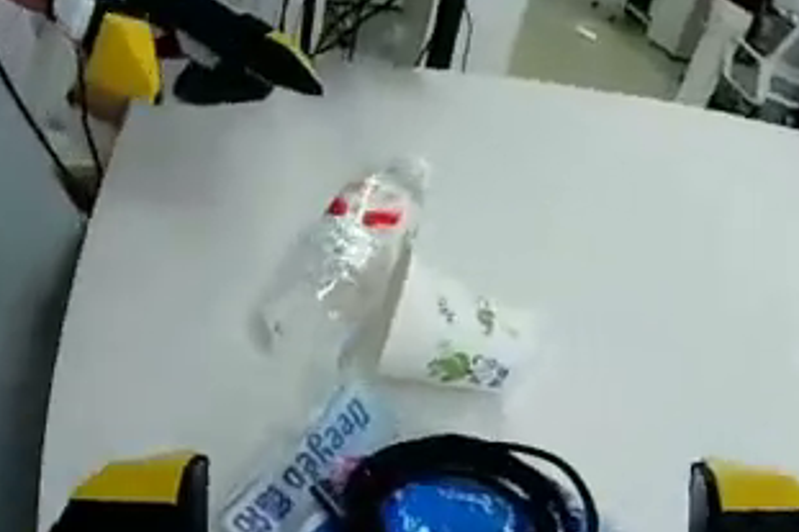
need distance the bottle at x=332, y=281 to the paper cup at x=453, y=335 Close to 3 in.
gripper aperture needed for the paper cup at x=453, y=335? 2 in
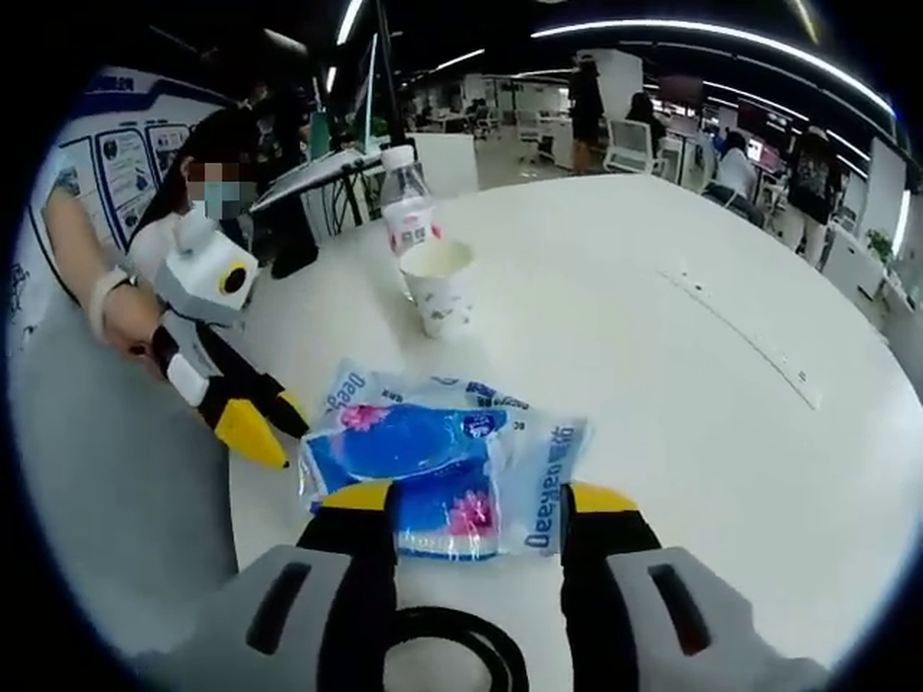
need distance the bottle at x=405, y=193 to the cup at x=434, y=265 Close to 3 in.
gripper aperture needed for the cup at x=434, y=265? 2 in
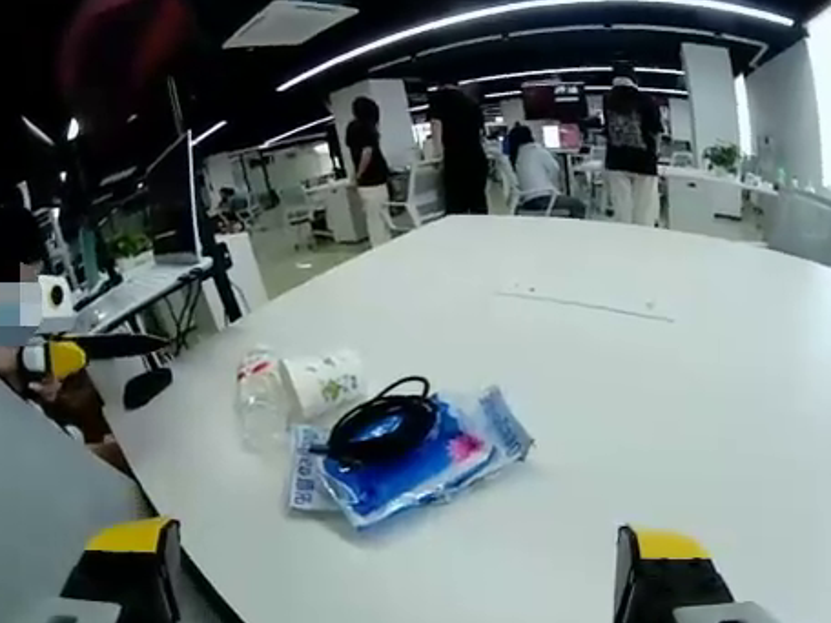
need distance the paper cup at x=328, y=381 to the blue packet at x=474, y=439 Close to 6 in.
